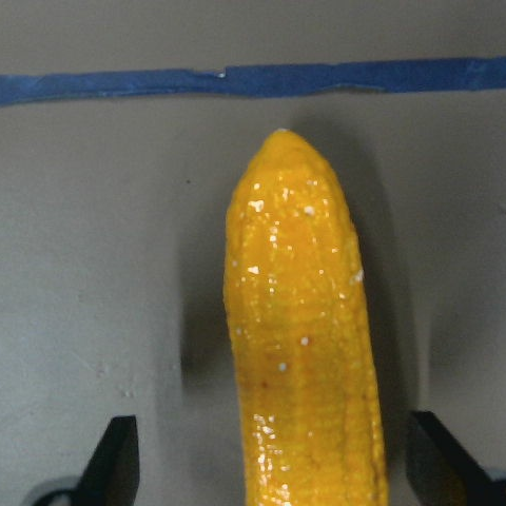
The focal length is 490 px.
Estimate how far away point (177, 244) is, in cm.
16.0
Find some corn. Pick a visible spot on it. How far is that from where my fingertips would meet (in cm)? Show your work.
Where the fingertips would meet: at (270, 432), depth ≈ 16.0 cm
Corn: at (295, 303), depth ≈ 12.7 cm
Ahead = object depth - fingertip depth = 12.7 - 16.0 = -3.3 cm
Right of the fingertips ≈ 0.4 cm
Down from the fingertips ≈ -4.6 cm
Total distance = √(ahead² + right² + down²) = √((-3.3)² + 0.4² + (-4.6)²) = 5.7 cm
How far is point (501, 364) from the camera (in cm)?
16.8
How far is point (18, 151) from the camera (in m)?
0.154
